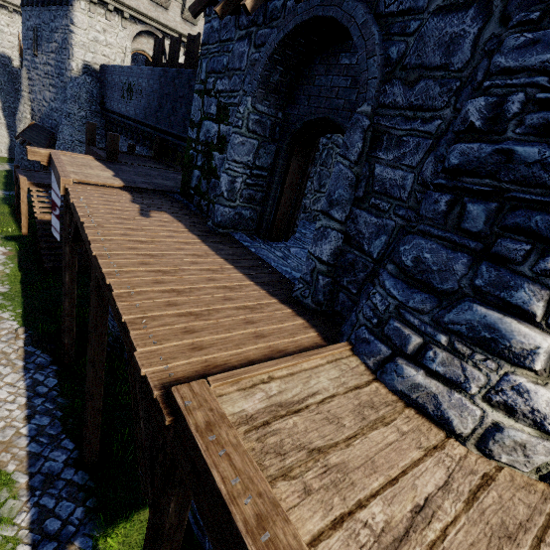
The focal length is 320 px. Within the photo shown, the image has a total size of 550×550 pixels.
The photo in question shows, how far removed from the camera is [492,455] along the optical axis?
2.86m

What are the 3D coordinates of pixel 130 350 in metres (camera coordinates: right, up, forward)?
(-1.65, -0.87, 3.63)

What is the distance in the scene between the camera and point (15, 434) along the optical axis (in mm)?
7915

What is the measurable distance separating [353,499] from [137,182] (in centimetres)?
987

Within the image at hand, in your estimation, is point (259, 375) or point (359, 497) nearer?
point (359, 497)

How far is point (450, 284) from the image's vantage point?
11.1 feet

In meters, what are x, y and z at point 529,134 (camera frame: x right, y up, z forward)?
(2.29, 1.26, 2.85)

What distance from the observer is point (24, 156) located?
26.8 metres

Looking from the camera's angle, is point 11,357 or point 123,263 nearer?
point 123,263

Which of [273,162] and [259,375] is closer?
[259,375]

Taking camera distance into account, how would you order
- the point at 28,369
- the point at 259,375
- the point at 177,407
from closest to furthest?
1. the point at 177,407
2. the point at 259,375
3. the point at 28,369

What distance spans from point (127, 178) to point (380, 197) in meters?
8.39

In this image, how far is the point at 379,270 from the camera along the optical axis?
4.28 m

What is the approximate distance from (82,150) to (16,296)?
13531 mm

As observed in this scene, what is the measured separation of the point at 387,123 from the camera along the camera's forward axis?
4151mm

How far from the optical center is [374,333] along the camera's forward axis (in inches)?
154

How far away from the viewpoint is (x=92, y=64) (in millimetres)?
20863

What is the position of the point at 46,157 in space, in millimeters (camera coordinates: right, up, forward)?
(-7523, 3872, 10374)

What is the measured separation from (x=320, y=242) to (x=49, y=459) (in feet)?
27.0

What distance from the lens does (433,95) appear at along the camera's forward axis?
12.1 feet

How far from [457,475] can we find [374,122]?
4.08m

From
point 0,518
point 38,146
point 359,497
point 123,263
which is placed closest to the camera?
point 359,497

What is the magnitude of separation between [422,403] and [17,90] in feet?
152
